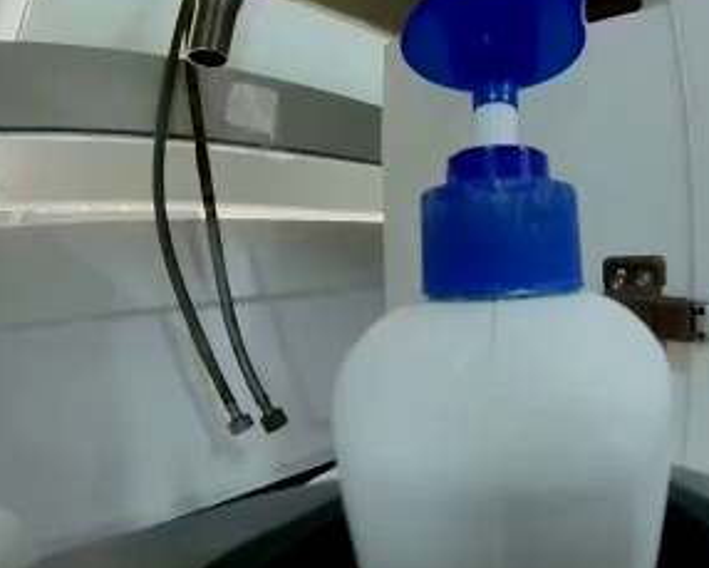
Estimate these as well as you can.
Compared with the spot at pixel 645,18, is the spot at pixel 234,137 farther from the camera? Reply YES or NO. YES.
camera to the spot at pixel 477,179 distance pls 5.9 centimeters.
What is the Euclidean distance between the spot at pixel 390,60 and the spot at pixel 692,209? 26.6 centimeters.
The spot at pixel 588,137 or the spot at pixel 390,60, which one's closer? The spot at pixel 588,137.
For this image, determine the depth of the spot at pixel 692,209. 10.4 centimeters.
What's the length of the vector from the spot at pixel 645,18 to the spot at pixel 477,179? 15.5 centimeters.
